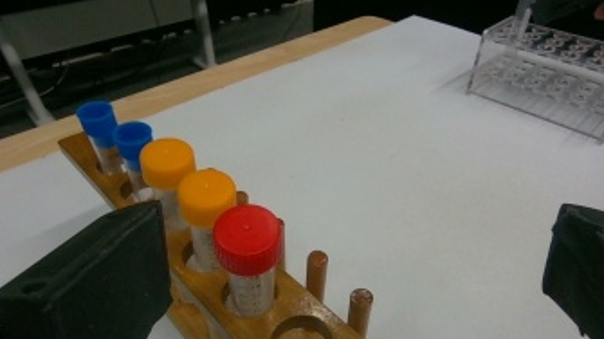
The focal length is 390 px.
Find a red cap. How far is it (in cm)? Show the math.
Pixel: (246, 228)
Opposite edges: (243, 207), (250, 275)
Size in the image = sqrt((250 - 243)**2 + (275 - 207)**2) = 68 px
Actual size ~ 2.1 cm
Depth = focal length * actual size / size in the image = 390 * 2.1 / 68 = 12.0 cm
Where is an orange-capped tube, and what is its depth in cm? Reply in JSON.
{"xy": [206, 188], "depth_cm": 14.4}
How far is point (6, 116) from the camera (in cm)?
155.4
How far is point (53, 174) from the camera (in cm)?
34.4
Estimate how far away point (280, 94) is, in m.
0.46
